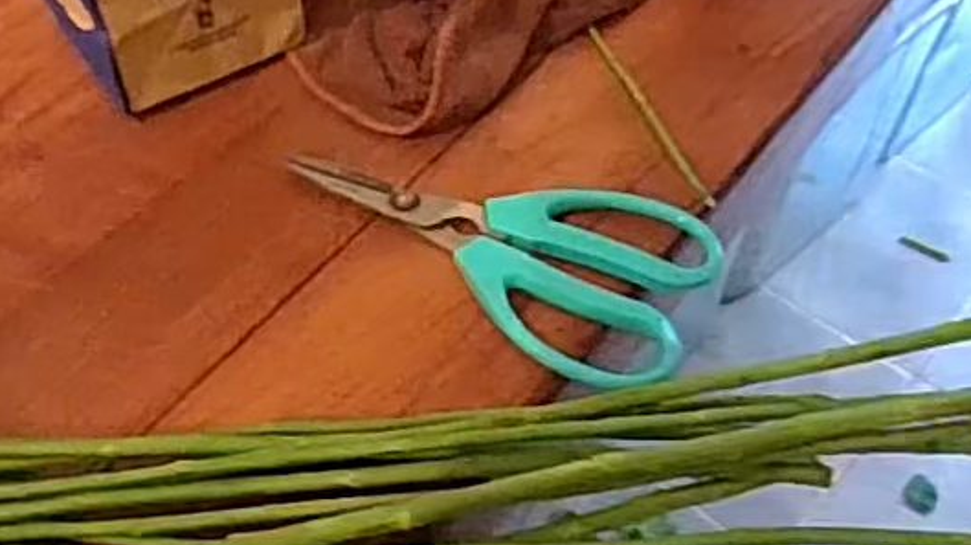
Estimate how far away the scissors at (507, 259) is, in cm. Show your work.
Edges: (299, 177), (703, 221)
Actual size across the view ≈ 16.7 cm
Apparent size = √((703 - 299)² + (221 - 177)²) = 406 px
Focal length ≈ 1080 px
Depth = focal length · actual size / apparent size = 1080 · 16.7 / 406 = 44.4 cm
